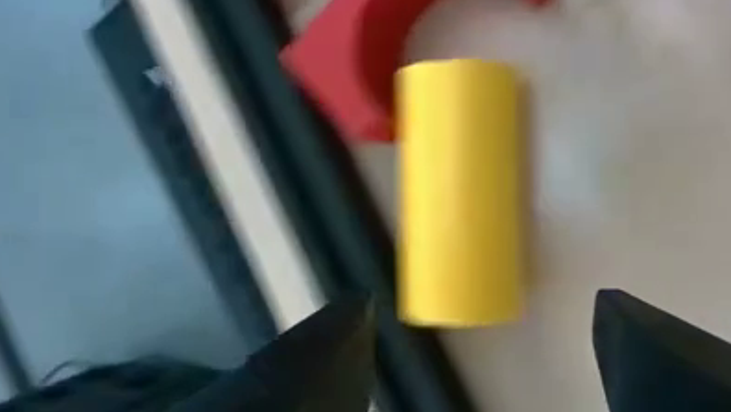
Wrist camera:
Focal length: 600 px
**Question:** Do you know how wide the yellow block at (460, 191) is?
**Answer:** Just about 3.2 cm.

**Question:** Roughly how long would you say the yellow block at (460, 191) is?
**Answer:** Approximately 6.0 cm.

